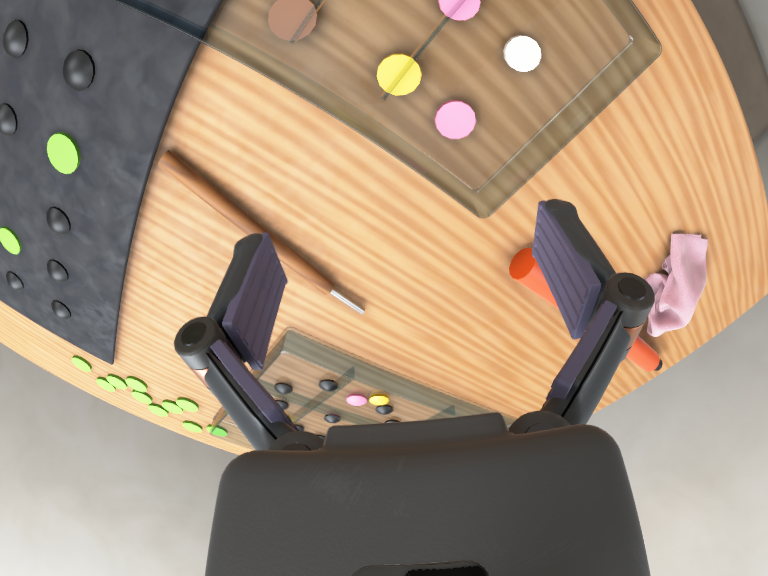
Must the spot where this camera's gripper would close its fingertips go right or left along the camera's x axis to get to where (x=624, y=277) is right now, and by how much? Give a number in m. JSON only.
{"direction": "right", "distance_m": 0.059}

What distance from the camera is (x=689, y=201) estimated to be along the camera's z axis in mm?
389

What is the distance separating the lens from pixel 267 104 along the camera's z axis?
12.93 inches

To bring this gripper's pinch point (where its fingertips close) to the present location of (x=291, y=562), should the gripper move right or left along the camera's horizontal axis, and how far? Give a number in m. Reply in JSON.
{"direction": "left", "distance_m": 0.021}

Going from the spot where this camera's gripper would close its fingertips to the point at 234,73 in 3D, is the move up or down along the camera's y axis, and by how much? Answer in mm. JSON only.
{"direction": "up", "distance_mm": 190}

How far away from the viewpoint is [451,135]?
0.345 meters

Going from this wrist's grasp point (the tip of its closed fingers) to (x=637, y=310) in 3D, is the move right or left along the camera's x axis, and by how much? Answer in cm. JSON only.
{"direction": "right", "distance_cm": 5.7}

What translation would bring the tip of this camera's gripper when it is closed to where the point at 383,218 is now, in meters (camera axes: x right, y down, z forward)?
(-0.008, -0.062, 0.292)

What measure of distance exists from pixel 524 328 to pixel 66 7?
74.3 centimetres

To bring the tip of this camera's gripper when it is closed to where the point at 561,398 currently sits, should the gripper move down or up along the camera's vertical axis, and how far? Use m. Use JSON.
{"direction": "down", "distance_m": 0.042}

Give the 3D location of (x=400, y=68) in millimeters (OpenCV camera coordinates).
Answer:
(15, -195, 295)

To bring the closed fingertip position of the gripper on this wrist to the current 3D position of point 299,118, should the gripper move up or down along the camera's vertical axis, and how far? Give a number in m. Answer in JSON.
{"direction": "up", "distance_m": 0.151}

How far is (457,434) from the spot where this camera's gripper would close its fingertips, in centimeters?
8.7

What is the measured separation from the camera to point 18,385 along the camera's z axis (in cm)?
131.7

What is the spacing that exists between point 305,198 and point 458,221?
0.584 feet

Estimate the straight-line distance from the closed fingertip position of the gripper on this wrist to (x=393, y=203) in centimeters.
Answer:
28.8

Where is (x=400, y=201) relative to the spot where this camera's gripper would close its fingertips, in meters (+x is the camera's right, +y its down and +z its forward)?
(0.011, -0.079, 0.276)

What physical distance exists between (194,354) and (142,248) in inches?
18.24

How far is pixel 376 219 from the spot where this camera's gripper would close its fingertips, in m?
0.299

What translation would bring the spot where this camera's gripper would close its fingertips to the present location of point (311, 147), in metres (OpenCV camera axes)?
(-0.082, -0.127, 0.229)
